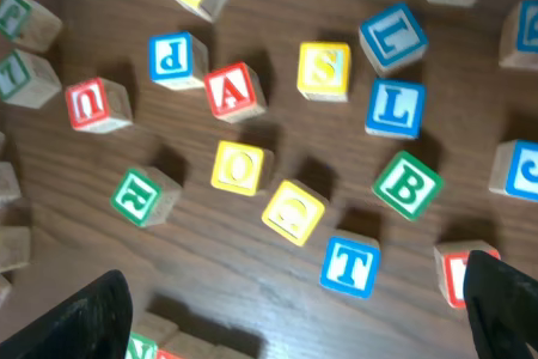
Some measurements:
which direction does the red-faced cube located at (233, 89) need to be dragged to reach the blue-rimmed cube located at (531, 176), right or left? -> right
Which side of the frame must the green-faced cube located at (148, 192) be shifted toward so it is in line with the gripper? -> right
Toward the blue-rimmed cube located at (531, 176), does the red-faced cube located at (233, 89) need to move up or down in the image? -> down
